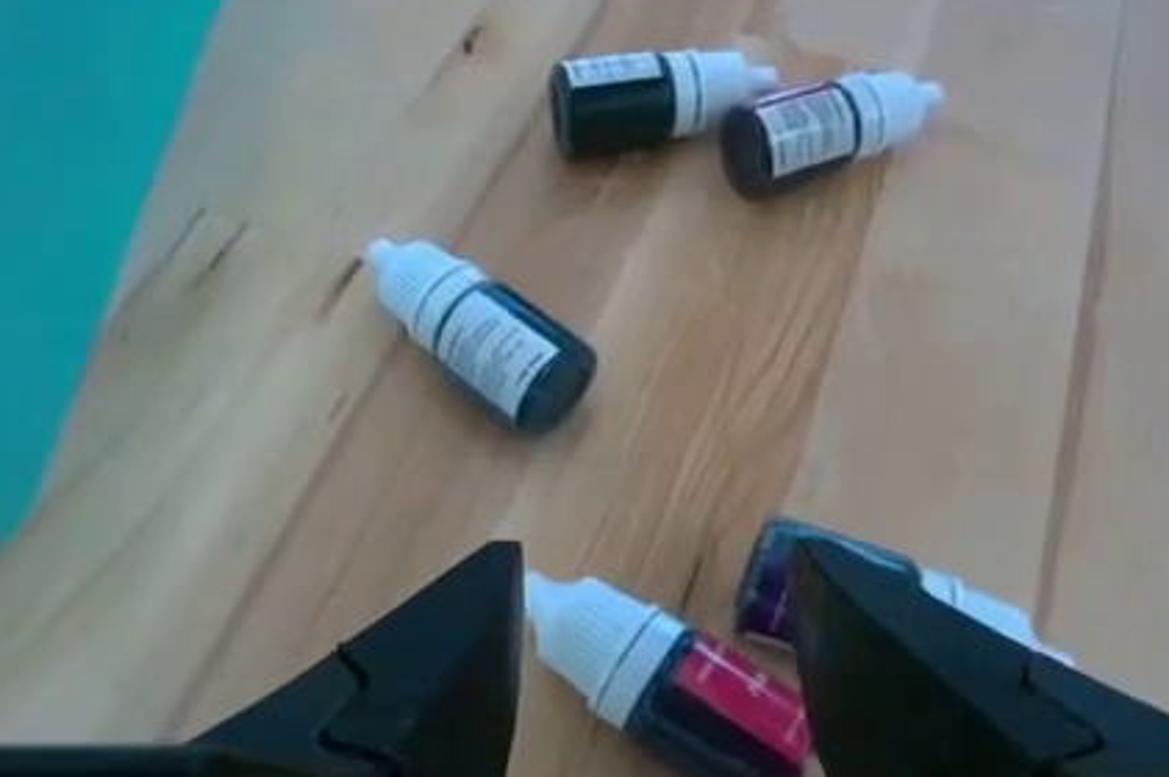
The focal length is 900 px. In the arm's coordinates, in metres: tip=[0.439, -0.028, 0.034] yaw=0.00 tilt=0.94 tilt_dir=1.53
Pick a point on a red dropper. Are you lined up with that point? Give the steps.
Red dropper: at (665, 689)
Where the gripper would land if lowered straight down: (645, 643)
Offset right in the picture ≈ 0.002 m
Offset up in the picture ≈ -0.006 m
Picture right, in the arm's axes = (cos(yaw), sin(yaw)) = (cos(0.00), sin(0.00)) = (1.000, 0.000)
Picture up, in the arm's axes = (-sin(yaw), cos(yaw)) = (0.000, 1.000)
Move = offset right * picture right + offset up * picture up = 0.002 * (1.000, 0.000) + (-0.006) * (0.000, 1.000) = (0.002, -0.006) m
Target = tip + move = (0.439, -0.028) + (0.002, -0.006) = (0.441, -0.034) m
Distance to move = sqrt(0.002^2 + (-0.006)^2) = 0.006 m
Lined up (within 0.02 m)? 0.006 < 0.02, so yes
